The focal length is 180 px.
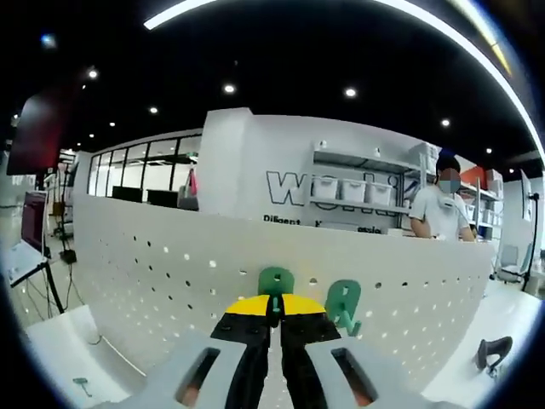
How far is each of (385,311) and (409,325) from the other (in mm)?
42

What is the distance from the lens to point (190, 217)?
5.29 inches

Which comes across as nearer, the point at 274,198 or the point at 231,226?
the point at 231,226

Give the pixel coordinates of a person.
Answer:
(441, 207)

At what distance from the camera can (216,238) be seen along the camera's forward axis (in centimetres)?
13.1

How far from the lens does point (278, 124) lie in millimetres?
2604

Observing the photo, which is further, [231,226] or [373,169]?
[373,169]

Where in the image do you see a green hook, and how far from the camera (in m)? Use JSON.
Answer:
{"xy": [275, 282], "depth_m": 0.122}

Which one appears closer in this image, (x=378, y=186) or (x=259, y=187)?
(x=378, y=186)

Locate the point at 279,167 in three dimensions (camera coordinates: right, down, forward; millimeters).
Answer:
(65, -627, 2579)

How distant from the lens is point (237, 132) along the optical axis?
7.960 feet

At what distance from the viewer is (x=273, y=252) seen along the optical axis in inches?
4.88

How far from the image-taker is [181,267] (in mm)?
138

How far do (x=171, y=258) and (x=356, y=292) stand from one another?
0.157m

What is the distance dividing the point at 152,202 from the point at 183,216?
4.025m

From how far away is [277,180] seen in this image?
2581 mm

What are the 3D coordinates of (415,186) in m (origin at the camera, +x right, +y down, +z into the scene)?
(2.251, -0.392, 2.245)

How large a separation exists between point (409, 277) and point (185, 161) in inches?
155.27

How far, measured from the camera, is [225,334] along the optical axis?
0.060 metres
